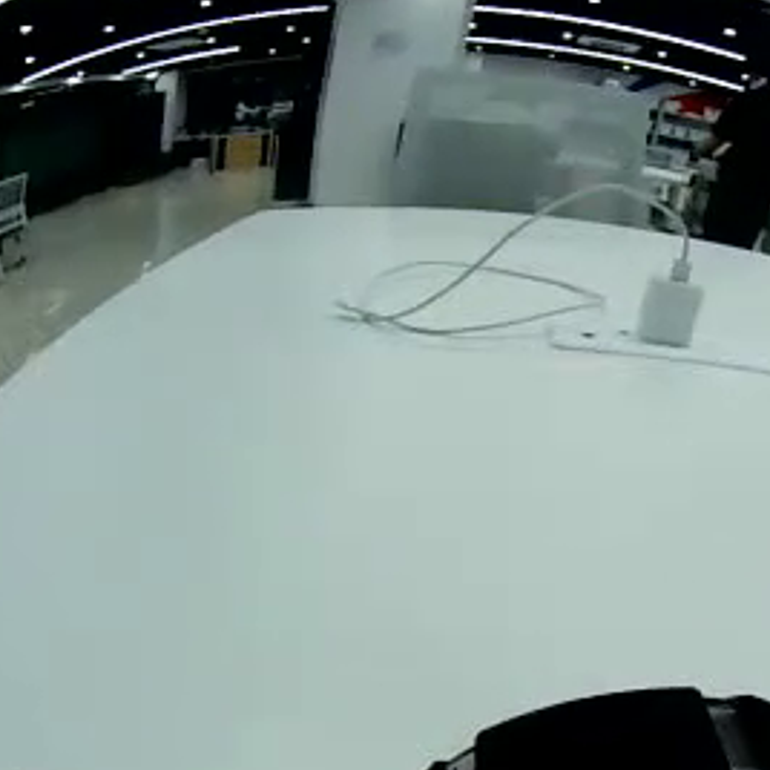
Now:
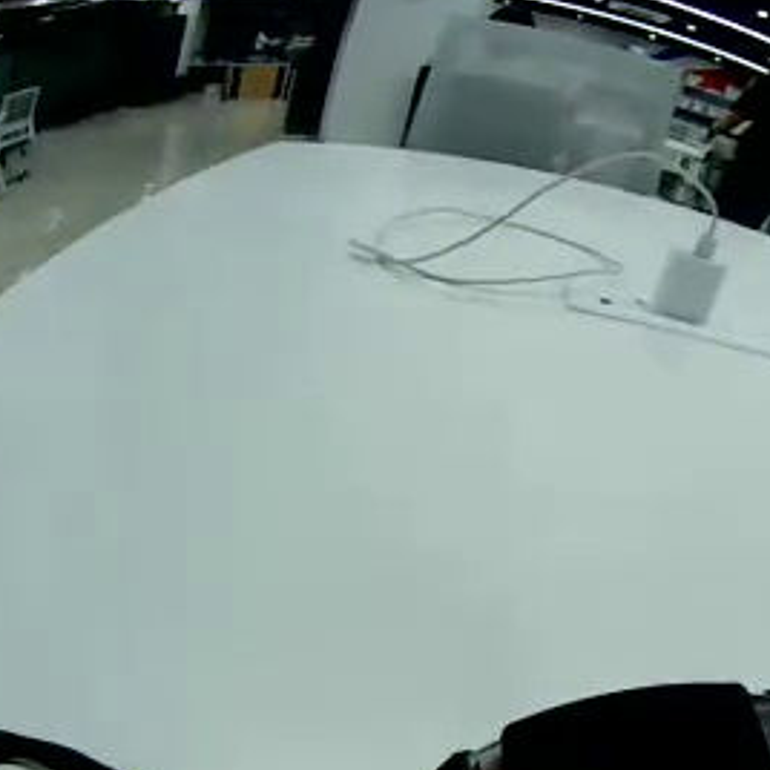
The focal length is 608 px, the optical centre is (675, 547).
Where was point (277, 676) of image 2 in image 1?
[279, 717]
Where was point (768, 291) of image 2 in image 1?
[752, 307]
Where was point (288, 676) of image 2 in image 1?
[290, 716]
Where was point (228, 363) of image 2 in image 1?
[224, 430]
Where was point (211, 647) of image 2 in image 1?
[218, 695]
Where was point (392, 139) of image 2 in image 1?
[378, 196]
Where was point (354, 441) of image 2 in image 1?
[346, 493]
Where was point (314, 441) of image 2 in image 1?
[308, 496]
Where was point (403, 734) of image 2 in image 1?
[398, 764]
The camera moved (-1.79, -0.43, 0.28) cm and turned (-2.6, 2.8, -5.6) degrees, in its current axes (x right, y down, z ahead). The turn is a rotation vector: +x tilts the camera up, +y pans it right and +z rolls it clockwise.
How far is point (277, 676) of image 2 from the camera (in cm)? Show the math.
Match in image 1: (279, 717)
Lens distortion: too large to triangulate
Depth ≈ 14.3 cm
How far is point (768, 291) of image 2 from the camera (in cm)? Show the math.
Match in image 1: (752, 307)
Lens distortion: too large to triangulate
Depth ≈ 64.1 cm
